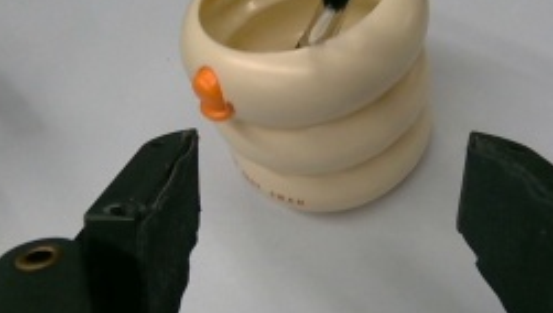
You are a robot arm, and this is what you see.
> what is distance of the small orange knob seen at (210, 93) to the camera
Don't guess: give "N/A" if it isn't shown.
~17.7 centimetres
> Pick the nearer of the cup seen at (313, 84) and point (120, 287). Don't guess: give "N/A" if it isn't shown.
point (120, 287)
